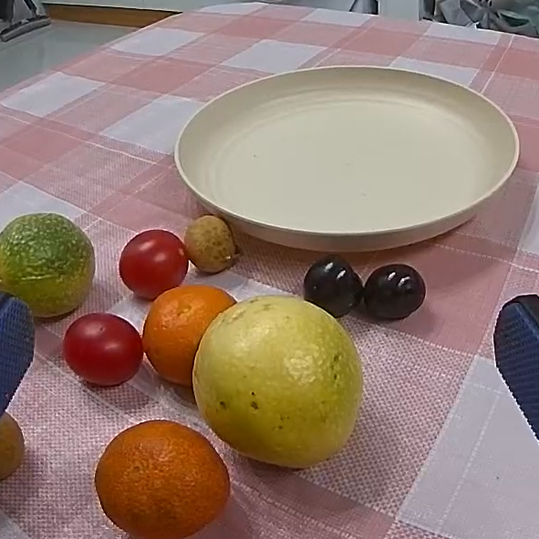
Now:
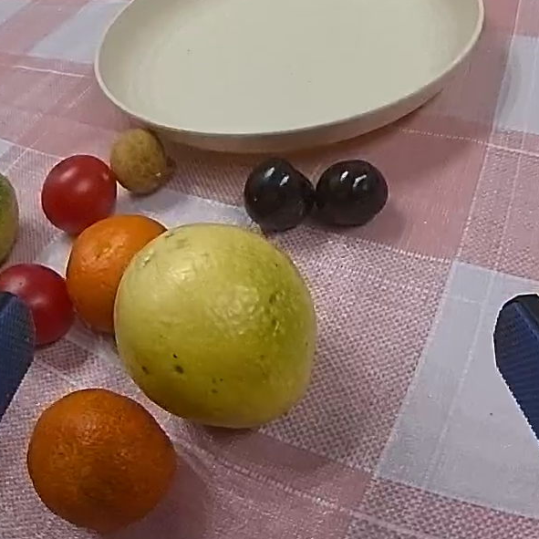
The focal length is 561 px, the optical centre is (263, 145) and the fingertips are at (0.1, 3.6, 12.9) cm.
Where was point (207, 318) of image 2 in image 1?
[285, 366]
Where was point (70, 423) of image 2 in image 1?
[148, 444]
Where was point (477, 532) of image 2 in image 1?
out of view
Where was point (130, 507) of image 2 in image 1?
[190, 520]
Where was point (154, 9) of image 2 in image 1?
[228, 113]
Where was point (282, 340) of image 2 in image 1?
[340, 392]
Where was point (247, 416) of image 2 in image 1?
[300, 455]
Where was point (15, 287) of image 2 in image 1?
[94, 332]
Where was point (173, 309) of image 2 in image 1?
[257, 357]
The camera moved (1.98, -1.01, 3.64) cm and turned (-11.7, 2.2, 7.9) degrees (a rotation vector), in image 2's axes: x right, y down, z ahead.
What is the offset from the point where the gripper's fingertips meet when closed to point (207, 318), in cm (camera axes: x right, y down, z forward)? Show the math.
In image 1: (285, 366)
Lens distortion: too large to triangulate
Depth ≈ 12.9 cm
Right of the camera = (x - centre x) × depth / focal length = (207 - 263) × 12.9 / 561 = -1.3 cm
Down from the camera = (y - centre y) × depth / focal length = (318 - 145) × 12.9 / 561 = 4.0 cm
From the fingertips = (right, down, depth) - fingertips = (-1.3, 4.0, 12.9) - (0.1, 3.6, 12.9) = (-1.4, 0.4, 0.0) cm
If I closed now, would that point be between the fingertips? yes
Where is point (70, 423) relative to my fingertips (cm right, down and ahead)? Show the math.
In image 1: (148, 444)
Lens distortion: significant, but it mostly cancels in the depth
With the camera's turn undone = (148, 444) rotated by (11.7, -2.2, -7.9) degrees = (168, 324)
Disparity in y = 324 - 423 = -99 px
Pixels from centre = 324 - 145 = 179 px
Depth = (focal length × move down - pixels from centre × move ahead) / disparity = (561 × (-1.01) - 179 × 3.64) / (-99) = (-566.61 - 651.56) / (-99) = -1218.17 / (-99) = 12.3 cm
Right of the camera ≈ -4.9 cm
Down from the camera ≈ 7.0 cm
From the fingertips = (right, down, depth) - fingertips = (-4.9, 7.0, 12.3) - (0.1, 3.6, 12.9) = (-5.0, 3.4, -0.6) cm
If I closed now, would that point be between the fingertips? no
